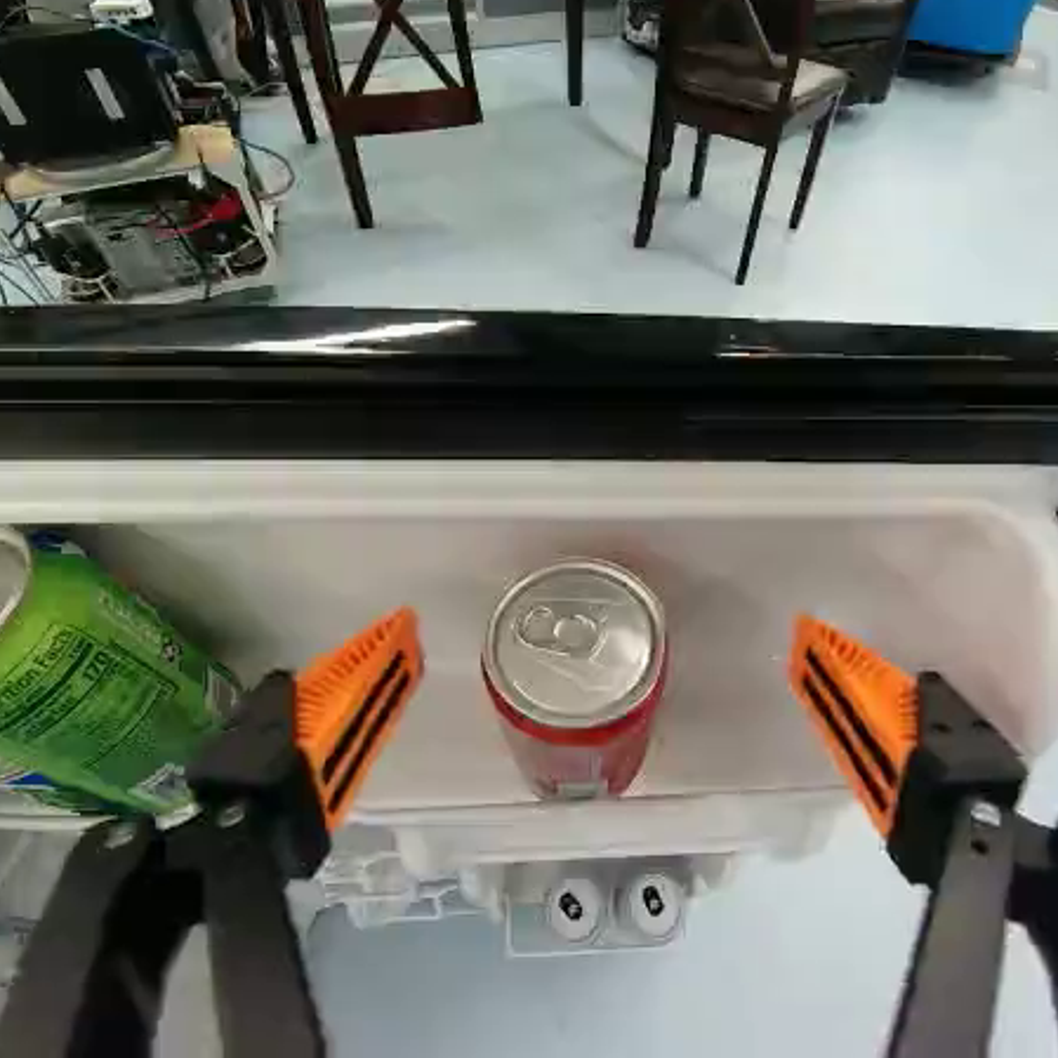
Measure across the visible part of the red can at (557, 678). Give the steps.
Real size ≈ 4.9 cm
Edge pixels: (486, 678), (663, 678)
Size in the image = 663 - 486 = 177 px
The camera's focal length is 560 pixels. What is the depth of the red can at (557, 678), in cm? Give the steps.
Depth = focal length * real size / size in the image = 560 * 4.9 / 177 = 15.5 cm
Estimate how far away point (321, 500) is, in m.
0.147
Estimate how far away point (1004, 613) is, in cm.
16.5
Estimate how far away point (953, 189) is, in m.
2.149
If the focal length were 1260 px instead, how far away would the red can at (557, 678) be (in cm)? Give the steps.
Depth = focal length * real size / size in the image = 1260 * 4.9 / 177 = 34.9 cm
